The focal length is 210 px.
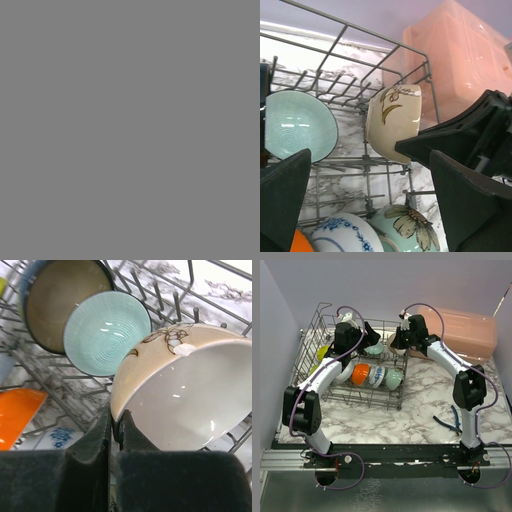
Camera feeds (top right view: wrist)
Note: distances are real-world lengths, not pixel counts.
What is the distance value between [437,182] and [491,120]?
0.100 metres

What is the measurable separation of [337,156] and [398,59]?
23.6 cm

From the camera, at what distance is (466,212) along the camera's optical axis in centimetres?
8.8

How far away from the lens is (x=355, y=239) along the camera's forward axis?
0.232m

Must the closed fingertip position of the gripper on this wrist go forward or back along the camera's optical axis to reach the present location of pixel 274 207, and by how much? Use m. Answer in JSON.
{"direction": "back", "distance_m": 0.054}

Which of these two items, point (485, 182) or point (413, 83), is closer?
point (485, 182)

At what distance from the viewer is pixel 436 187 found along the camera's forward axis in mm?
133

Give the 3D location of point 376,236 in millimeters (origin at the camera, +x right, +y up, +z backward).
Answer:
(-12, -135, -248)

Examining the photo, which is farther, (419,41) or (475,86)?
(419,41)

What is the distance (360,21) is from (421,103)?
28.9 cm

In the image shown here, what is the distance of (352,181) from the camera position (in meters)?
0.380

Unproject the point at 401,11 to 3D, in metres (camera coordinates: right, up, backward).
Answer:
(0.035, 0.249, -0.448)

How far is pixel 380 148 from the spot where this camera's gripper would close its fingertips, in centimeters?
12.2

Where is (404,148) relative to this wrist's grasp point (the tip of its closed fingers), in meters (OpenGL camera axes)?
(0.034, -0.006, -0.103)

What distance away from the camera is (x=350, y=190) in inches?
14.69

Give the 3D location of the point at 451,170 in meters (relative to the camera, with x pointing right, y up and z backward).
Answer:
(0.033, -0.023, -0.105)

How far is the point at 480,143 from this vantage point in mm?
202

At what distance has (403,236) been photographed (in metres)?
0.264

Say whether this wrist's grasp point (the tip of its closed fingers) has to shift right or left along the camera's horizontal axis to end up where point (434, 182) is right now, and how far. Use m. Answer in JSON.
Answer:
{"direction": "right", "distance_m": 0.044}

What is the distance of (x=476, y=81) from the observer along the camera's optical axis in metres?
0.324

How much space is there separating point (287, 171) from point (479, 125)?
17.3 centimetres

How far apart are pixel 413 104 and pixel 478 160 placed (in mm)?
97

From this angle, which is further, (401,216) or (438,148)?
(401,216)

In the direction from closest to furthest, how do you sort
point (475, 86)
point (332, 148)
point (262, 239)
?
point (262, 239), point (332, 148), point (475, 86)

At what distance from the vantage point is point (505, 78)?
398mm

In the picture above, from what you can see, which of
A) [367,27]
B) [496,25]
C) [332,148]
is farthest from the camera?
[496,25]

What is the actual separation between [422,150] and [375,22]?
34.3 cm
